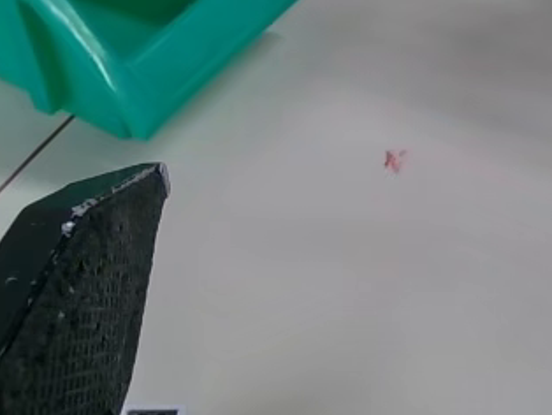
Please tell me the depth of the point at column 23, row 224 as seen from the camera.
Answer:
Somewhere near 3.1 in.
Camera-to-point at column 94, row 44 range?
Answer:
It's 9.5 in away.
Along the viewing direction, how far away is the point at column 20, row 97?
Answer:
I'd estimate 12.2 in.
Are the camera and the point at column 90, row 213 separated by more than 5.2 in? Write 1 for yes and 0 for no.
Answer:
0
